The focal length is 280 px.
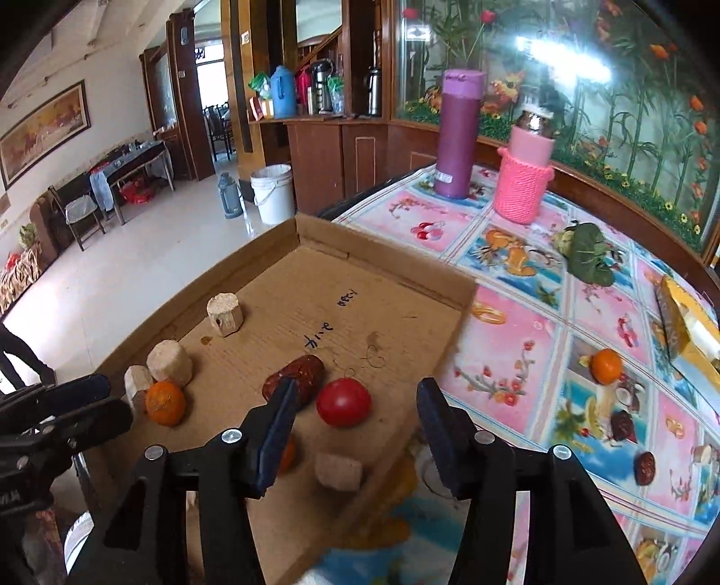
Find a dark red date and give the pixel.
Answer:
(295,377)

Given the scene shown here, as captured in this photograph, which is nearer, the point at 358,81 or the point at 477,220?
the point at 477,220

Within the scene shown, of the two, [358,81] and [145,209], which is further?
[145,209]

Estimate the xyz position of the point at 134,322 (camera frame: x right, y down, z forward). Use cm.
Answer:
(-130.3, 7.3, 124.1)

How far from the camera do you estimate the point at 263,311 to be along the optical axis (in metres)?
0.23

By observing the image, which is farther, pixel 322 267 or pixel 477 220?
pixel 477 220

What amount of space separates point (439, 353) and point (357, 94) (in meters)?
1.55

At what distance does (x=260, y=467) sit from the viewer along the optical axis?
0.217 ft

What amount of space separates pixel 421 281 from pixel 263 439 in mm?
197

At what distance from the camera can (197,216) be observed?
209.5 cm

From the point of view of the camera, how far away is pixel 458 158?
360mm

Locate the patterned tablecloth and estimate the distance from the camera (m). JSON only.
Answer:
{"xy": [540, 279], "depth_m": 0.268}

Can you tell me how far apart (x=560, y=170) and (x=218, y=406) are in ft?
4.26

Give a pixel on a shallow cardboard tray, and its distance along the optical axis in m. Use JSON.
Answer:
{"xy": [383, 251], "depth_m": 0.250}

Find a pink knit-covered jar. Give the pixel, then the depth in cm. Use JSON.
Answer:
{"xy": [524, 176], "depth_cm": 30.2}

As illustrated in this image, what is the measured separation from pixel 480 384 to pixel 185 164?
13.158 ft

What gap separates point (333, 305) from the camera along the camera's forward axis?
0.780 feet

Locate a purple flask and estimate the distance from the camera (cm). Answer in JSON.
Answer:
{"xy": [459, 134], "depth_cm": 33.2}

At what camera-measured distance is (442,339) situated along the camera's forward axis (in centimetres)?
21.3

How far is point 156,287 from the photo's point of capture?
144.1cm

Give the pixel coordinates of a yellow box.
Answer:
(688, 324)

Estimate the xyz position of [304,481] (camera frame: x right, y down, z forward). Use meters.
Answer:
(-0.030, 0.101, 0.139)

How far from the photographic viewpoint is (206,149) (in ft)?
9.08
